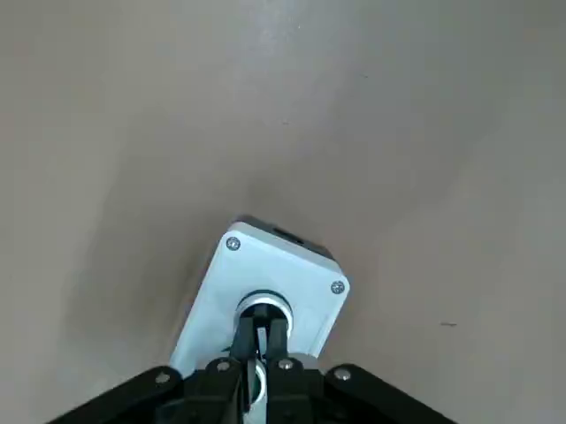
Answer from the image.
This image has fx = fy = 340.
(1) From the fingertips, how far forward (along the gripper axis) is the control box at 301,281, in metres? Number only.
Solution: 0.018
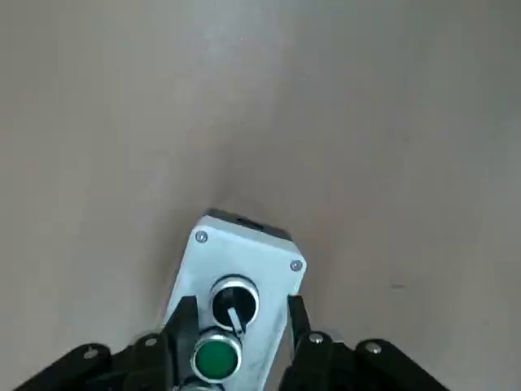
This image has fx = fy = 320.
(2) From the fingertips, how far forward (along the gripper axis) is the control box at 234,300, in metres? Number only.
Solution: 0.017
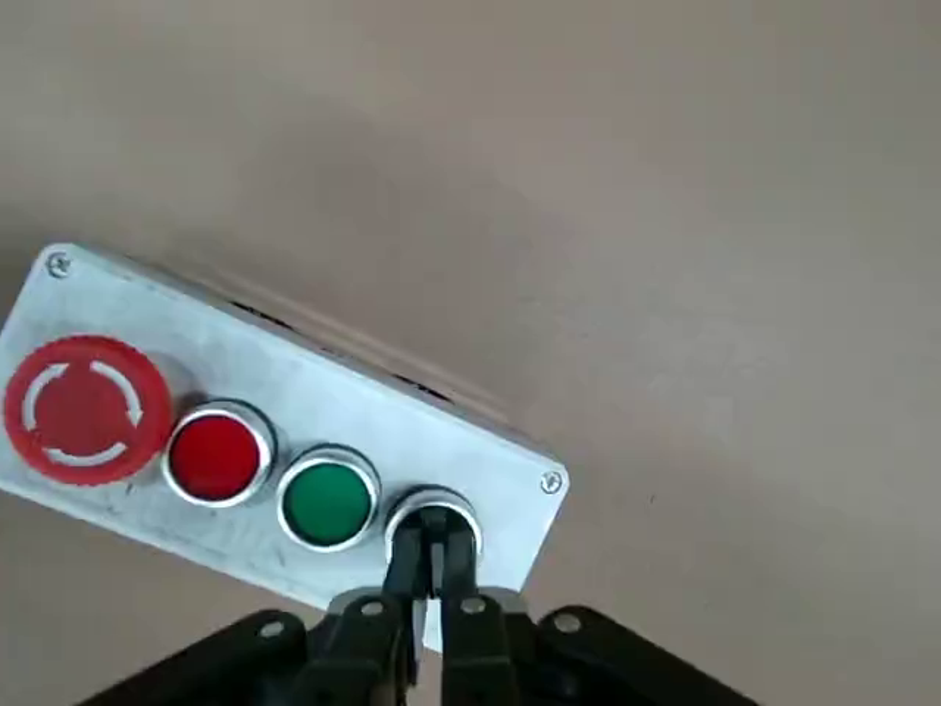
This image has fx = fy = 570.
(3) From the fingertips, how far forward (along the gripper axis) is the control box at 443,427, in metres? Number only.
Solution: 0.020
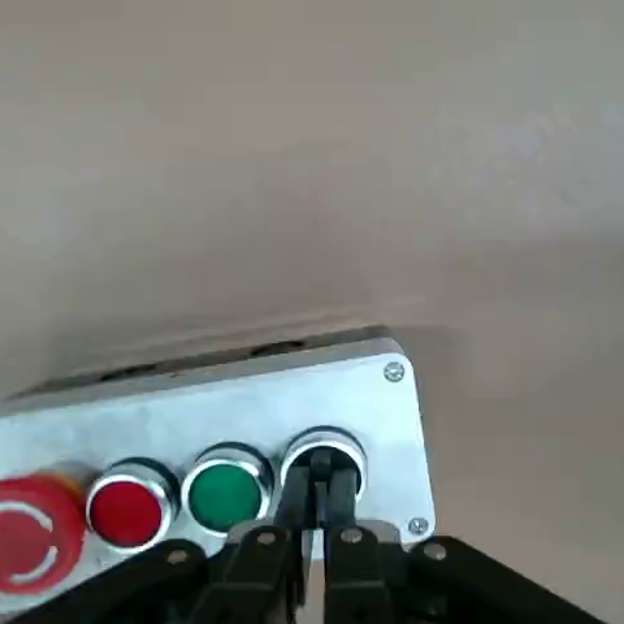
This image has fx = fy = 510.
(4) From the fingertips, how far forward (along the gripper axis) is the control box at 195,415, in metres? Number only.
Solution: 0.016
